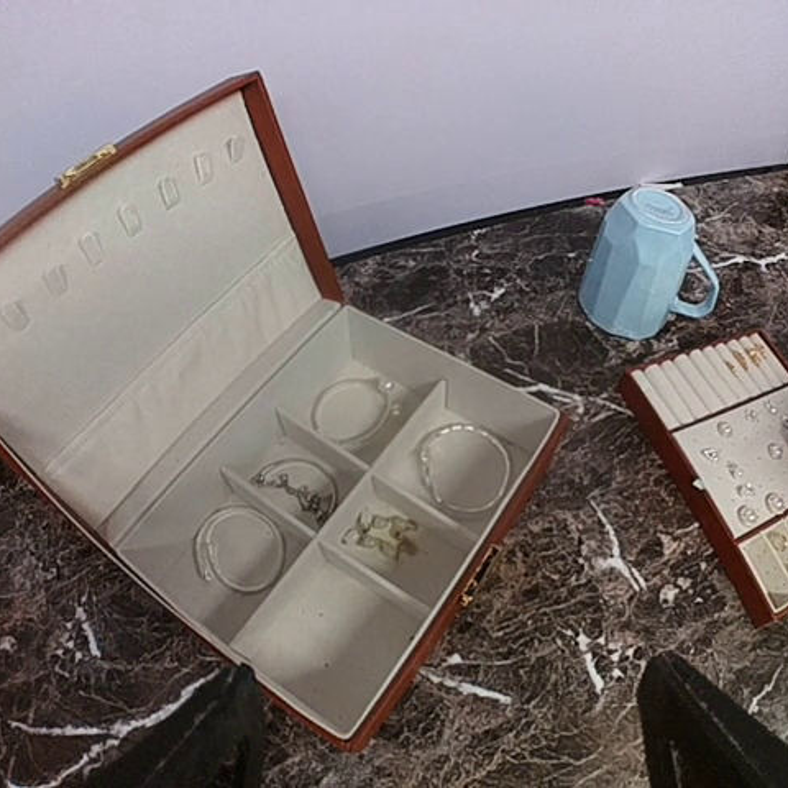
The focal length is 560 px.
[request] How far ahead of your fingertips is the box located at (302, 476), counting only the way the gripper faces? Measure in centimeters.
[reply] 25.1cm
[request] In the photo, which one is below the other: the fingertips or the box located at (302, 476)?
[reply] The fingertips
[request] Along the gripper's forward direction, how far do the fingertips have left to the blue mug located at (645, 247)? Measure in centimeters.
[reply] 34.0cm
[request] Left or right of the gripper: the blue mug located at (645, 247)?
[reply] Right
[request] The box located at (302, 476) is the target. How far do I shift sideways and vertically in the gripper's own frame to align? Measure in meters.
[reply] Left 0.096m, down 0.111m
